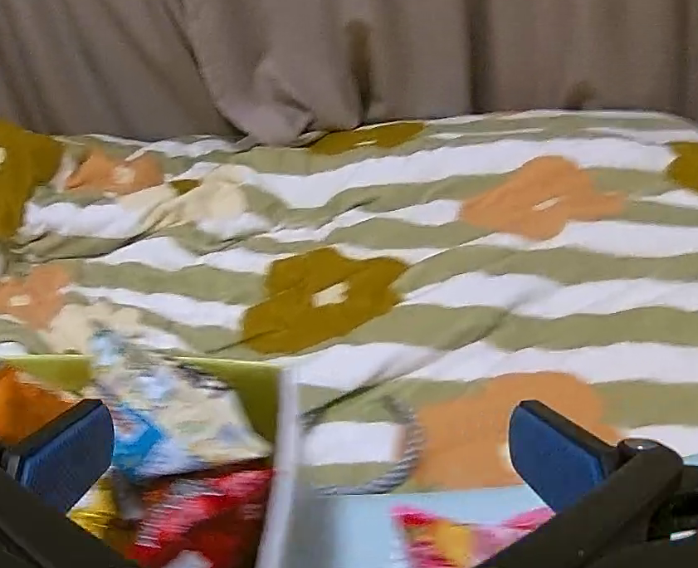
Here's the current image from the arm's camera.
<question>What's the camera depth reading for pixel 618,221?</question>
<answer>around 93.7 cm</answer>
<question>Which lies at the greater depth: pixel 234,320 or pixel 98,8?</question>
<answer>pixel 98,8</answer>
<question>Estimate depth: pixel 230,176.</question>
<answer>around 116.0 cm</answer>
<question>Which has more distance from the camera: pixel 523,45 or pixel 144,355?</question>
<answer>pixel 523,45</answer>
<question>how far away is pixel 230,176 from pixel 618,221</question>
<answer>around 71.1 cm</answer>
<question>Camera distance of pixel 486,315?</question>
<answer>around 81.7 cm</answer>
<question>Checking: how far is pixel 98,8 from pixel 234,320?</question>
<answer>around 88.8 cm</answer>
